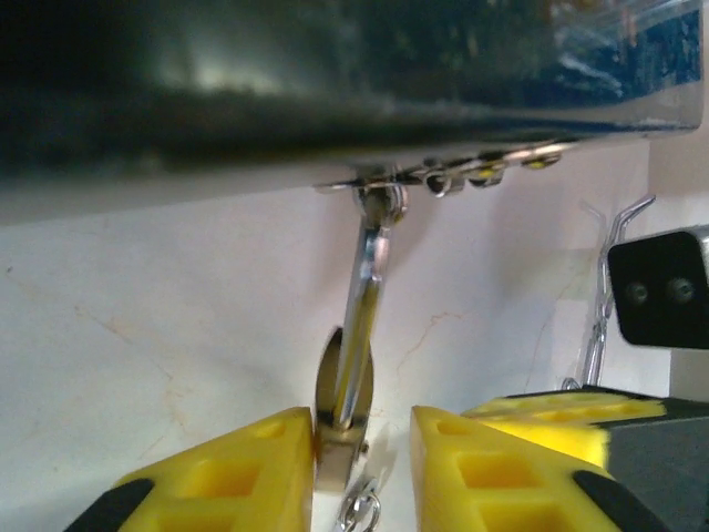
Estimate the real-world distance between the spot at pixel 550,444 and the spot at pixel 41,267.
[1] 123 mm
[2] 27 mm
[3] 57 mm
1
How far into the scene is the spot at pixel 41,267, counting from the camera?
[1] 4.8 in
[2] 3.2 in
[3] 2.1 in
2
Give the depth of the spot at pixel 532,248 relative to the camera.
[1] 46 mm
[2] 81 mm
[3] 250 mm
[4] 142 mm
3
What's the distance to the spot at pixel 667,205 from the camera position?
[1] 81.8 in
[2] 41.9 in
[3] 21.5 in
3
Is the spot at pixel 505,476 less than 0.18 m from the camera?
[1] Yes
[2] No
1
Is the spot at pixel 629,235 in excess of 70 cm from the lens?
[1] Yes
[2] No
2
